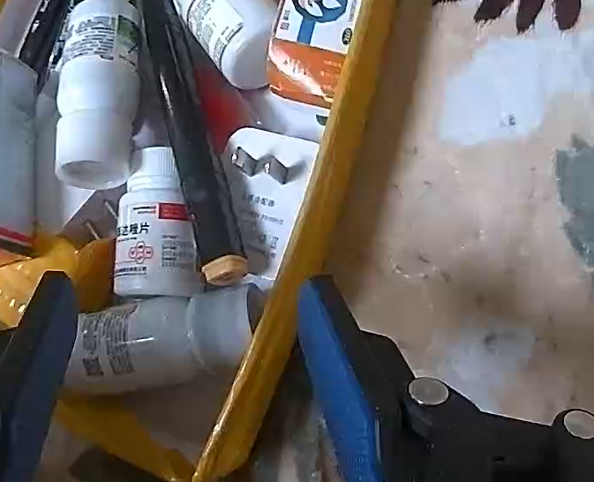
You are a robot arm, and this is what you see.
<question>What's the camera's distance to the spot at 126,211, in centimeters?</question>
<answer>20.2 centimeters.</answer>
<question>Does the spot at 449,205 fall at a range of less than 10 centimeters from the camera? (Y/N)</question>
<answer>N.</answer>
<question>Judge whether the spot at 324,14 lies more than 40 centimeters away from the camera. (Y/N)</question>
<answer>N.</answer>
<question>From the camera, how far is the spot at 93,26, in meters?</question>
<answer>0.213 meters.</answer>
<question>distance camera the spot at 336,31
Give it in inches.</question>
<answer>7.3 inches.</answer>
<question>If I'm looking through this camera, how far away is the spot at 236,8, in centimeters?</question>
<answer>20.2 centimeters.</answer>
